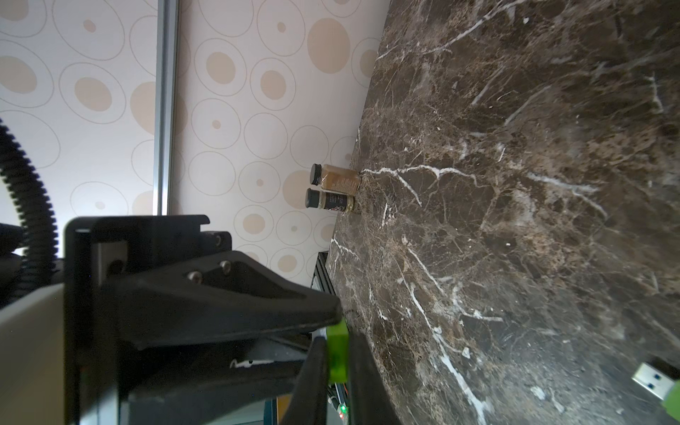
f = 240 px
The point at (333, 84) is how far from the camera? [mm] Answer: 597
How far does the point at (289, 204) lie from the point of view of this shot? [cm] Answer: 67.2
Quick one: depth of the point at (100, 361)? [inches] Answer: 3.5
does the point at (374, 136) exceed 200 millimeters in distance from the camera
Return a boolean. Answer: True
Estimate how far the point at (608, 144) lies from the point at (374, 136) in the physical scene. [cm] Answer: 36.4
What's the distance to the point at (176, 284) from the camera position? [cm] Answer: 9.2
